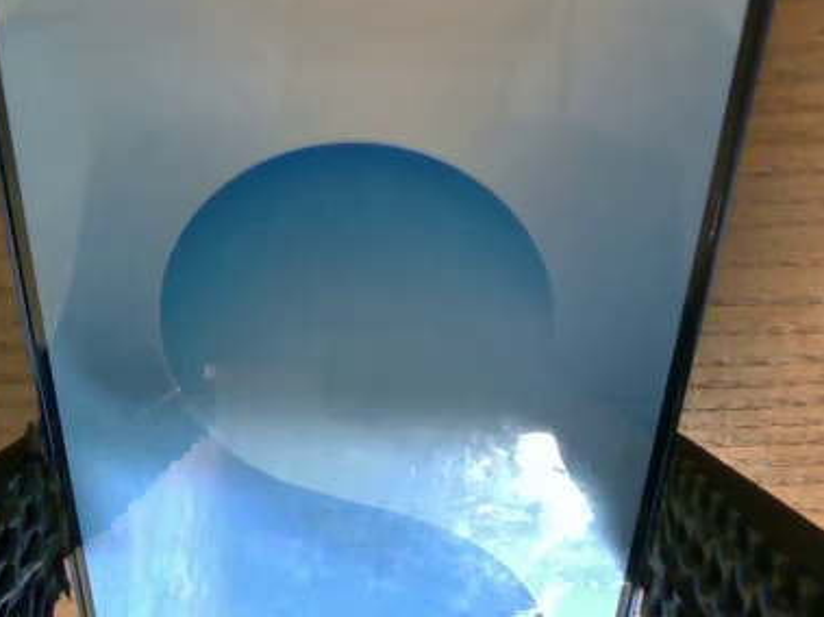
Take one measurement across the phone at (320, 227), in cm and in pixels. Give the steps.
Physical size ≈ 7.4 cm
Opposite edges: (11, 227), (718, 227)
Size in pixels = 718 - 11 = 707 px
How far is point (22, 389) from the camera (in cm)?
9.2
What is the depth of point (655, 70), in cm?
6.7
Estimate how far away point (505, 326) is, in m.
0.078
